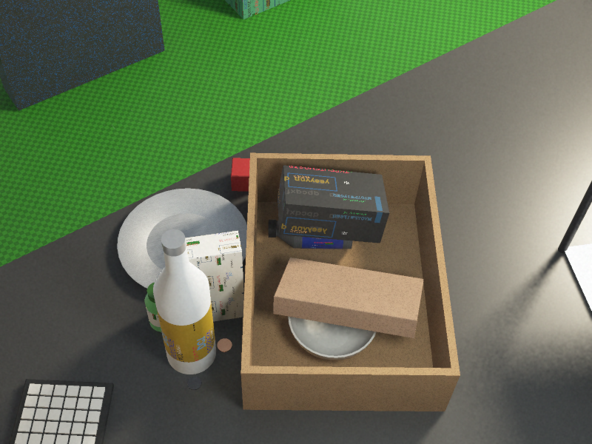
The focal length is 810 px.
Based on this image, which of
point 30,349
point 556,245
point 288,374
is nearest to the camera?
point 288,374

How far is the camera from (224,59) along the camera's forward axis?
8.385 ft

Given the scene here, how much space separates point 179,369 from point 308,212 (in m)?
0.31

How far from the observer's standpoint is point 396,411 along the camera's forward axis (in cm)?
120.3

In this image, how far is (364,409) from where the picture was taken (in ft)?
3.93

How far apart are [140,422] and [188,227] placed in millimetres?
355

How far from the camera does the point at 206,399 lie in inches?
47.47

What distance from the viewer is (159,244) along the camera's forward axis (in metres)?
1.37

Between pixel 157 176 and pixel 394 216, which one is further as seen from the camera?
pixel 157 176

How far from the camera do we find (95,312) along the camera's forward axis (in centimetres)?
129.0

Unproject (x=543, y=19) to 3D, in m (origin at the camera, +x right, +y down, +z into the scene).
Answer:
(0.536, -0.438, 1.754)

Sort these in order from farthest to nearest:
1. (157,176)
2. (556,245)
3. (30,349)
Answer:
(157,176) → (556,245) → (30,349)

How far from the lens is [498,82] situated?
1.63 m

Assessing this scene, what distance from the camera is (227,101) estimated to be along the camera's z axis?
2.44m

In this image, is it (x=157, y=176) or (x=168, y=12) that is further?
(x=168, y=12)

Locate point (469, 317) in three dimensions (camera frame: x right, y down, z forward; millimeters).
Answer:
(279, 154, 1302)

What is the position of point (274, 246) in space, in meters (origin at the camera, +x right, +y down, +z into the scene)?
(-0.037, 0.042, 1.372)

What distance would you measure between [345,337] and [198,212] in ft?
1.14

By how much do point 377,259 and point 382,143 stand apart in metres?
0.27

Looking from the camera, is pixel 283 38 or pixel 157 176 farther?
pixel 283 38

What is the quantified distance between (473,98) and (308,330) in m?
0.62

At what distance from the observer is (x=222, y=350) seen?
1.25m

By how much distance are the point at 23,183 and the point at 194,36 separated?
2.482 feet
